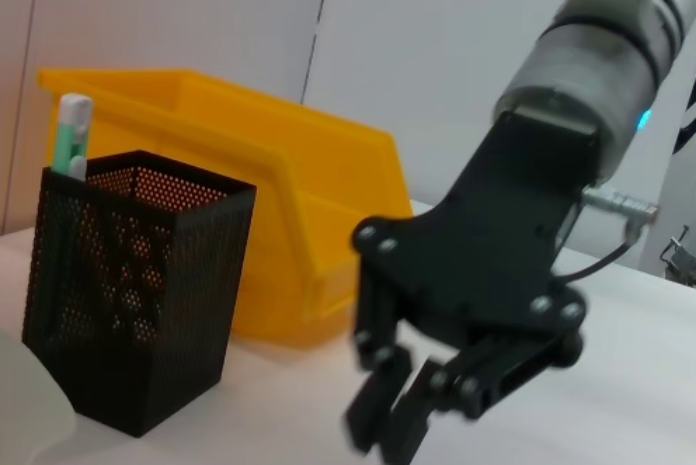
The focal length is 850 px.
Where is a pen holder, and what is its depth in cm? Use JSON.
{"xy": [142, 242], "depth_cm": 37.2}
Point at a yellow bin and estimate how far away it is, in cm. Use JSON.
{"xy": [323, 172], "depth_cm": 60.3}
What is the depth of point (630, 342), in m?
0.648
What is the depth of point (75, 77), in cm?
53.6
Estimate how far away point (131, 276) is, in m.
0.378
